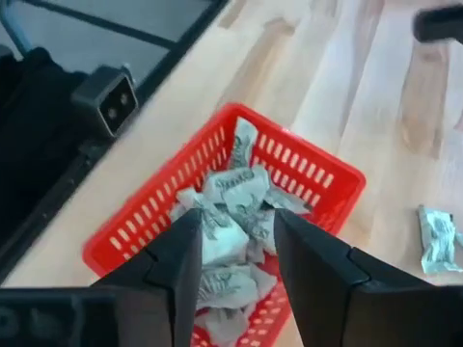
[INFO] the basket @ (332,173) fingertip range: 5.2 inches.
